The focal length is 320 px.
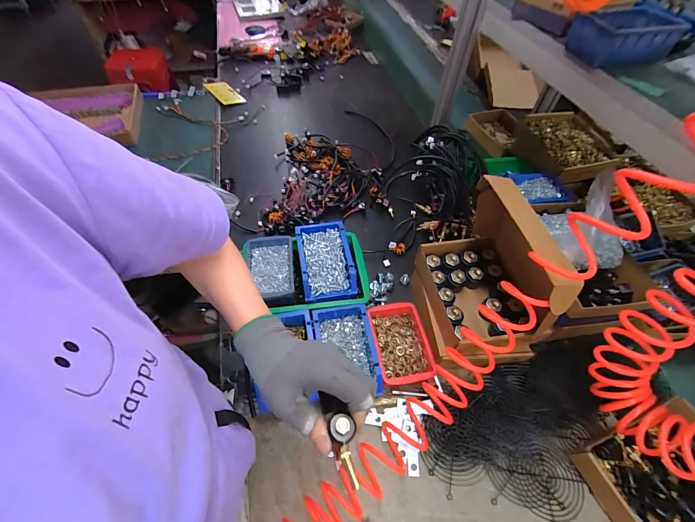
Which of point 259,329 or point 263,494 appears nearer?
point 259,329

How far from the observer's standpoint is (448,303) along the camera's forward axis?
23.60 inches

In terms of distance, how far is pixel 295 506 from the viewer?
47.9 cm

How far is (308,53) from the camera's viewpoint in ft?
4.537

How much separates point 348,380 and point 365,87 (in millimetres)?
1259

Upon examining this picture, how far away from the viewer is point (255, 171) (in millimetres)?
957

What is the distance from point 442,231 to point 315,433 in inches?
24.41

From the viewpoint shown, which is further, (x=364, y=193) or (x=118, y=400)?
(x=364, y=193)

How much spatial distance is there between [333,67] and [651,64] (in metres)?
1.081

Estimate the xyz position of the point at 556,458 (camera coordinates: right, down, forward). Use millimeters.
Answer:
(345, 326, 528)

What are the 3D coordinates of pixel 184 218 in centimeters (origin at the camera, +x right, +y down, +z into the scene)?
(-14.3, -3.7, 28.0)

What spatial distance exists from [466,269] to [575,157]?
47.8 centimetres

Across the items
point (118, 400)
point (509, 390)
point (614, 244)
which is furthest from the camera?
point (614, 244)

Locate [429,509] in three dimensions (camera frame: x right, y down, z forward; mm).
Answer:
(123, 374, 483)

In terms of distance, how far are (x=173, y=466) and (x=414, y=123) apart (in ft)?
3.520

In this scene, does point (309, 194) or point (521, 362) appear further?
point (309, 194)

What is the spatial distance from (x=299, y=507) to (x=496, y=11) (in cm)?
100.6

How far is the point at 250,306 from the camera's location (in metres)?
0.338

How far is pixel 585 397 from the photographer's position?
57.2cm

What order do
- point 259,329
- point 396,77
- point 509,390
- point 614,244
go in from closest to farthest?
point 259,329 → point 509,390 → point 614,244 → point 396,77

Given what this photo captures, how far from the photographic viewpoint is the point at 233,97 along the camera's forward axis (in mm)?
1165

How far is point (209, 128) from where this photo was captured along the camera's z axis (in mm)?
1028

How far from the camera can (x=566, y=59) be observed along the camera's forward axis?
0.546m
